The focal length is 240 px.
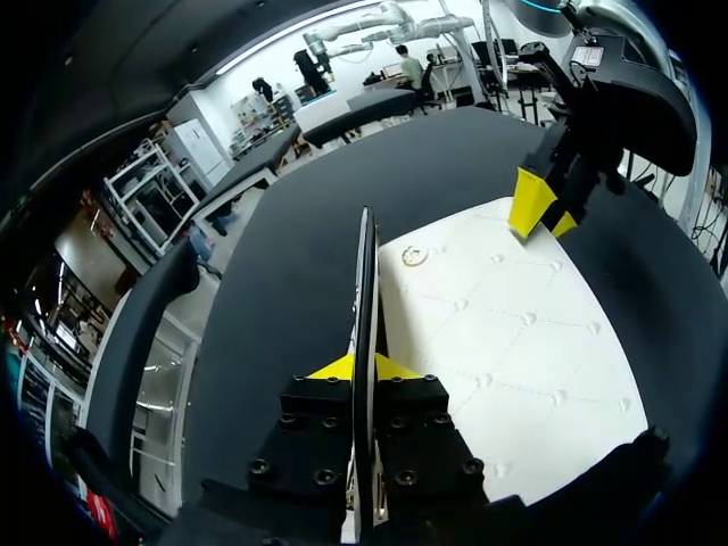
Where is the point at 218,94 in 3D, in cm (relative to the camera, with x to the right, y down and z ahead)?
(-322.2, -391.7, 354.7)

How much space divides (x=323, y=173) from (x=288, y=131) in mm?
1832

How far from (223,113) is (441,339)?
19.780 ft

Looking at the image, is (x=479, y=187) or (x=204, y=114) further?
(x=204, y=114)

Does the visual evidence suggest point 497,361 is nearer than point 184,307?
Yes

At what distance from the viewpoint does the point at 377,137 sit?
0.602 meters

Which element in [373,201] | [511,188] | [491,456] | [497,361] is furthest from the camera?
[373,201]

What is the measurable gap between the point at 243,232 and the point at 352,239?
1.106 ft

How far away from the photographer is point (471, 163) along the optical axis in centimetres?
32.9

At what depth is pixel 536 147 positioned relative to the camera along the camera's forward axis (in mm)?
295

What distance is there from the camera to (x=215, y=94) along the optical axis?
11.549 ft

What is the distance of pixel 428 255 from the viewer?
0.582 ft

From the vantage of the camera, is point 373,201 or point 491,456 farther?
point 373,201

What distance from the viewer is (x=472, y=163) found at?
1.078 feet

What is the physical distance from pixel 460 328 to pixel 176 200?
4.093 metres

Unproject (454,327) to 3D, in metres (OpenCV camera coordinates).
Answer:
(0.053, 0.033, 0.131)

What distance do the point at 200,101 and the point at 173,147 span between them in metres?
1.545

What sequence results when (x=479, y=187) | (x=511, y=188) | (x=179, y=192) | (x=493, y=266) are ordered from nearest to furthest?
1. (x=493, y=266)
2. (x=511, y=188)
3. (x=479, y=187)
4. (x=179, y=192)

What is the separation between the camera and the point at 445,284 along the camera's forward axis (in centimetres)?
15.0

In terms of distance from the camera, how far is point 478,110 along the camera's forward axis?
502mm

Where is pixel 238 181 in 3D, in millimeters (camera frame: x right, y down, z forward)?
(-718, -512, 1181)

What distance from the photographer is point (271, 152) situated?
1.301 metres

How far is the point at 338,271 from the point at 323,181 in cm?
30.9
